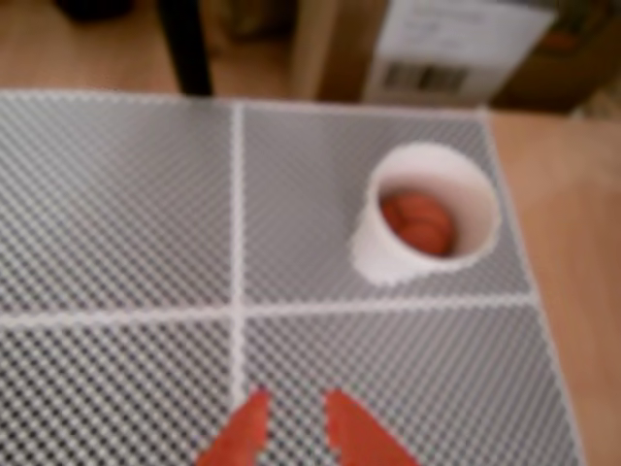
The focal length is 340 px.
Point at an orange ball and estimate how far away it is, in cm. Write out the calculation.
Pixel: (418, 223)
Edge pixels: (383, 199), (455, 240)
Size in the image = √((455 - 383)² + (240 - 199)²) = 83 px
Real size ≈ 6.3 cm
Distance from the camera = focal length × real size / size in the image = 340 × 6.3 / 83 = 25.8 cm
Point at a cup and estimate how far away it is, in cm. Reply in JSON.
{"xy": [388, 253], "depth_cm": 22.5}
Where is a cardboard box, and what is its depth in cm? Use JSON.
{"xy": [457, 43], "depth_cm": 43.1}
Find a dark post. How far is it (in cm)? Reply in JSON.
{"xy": [184, 43], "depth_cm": 27.9}
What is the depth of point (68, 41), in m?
0.86
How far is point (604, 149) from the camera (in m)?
0.39
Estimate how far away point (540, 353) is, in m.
0.30
